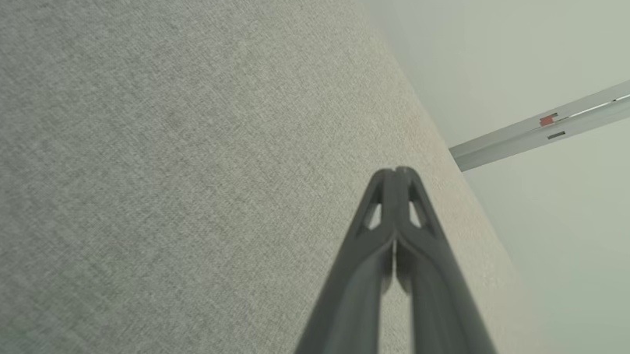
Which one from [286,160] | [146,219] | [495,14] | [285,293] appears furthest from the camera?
[495,14]

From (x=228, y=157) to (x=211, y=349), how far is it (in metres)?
0.091

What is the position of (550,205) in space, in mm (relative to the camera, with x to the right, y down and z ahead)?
(533, 66, 787)

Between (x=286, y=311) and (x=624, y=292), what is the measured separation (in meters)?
1.023

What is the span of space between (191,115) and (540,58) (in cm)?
67.4

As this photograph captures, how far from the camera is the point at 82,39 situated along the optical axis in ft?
0.567

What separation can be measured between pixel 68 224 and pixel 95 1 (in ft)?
0.330

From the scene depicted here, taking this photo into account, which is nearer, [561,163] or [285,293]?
[285,293]

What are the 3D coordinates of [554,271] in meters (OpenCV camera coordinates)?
(0.604, 0.242, 0.879)

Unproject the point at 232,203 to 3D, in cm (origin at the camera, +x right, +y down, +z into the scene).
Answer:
(-4.1, 1.3, 20.3)

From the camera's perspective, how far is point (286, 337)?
0.672 ft

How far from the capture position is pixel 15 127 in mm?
149

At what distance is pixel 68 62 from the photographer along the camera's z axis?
0.167 metres

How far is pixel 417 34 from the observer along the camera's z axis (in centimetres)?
69.8

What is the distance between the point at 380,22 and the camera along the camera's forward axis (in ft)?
2.358

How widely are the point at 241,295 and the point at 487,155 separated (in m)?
0.728

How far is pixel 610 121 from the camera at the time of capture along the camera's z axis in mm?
641

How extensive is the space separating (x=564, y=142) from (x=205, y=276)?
2.524 feet

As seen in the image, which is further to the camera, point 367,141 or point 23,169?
point 367,141

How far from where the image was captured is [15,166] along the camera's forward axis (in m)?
0.146

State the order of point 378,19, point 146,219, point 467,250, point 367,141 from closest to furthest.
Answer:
point 146,219 → point 367,141 → point 467,250 → point 378,19

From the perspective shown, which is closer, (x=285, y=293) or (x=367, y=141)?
(x=285, y=293)

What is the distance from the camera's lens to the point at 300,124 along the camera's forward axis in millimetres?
257
